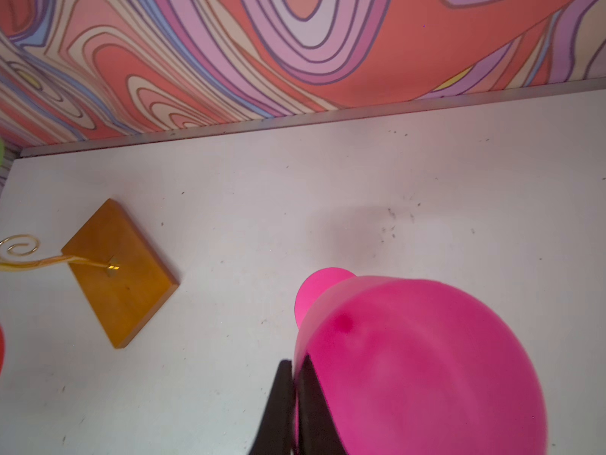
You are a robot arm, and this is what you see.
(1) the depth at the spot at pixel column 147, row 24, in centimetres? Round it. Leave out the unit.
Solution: 33
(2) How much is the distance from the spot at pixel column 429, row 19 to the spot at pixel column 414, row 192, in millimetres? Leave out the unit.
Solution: 199
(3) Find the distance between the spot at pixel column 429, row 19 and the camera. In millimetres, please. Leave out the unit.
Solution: 320
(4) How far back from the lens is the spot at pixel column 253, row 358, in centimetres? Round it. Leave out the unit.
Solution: 34
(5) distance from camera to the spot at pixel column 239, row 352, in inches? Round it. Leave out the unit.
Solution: 14
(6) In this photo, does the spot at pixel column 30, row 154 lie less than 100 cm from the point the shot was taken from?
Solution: Yes
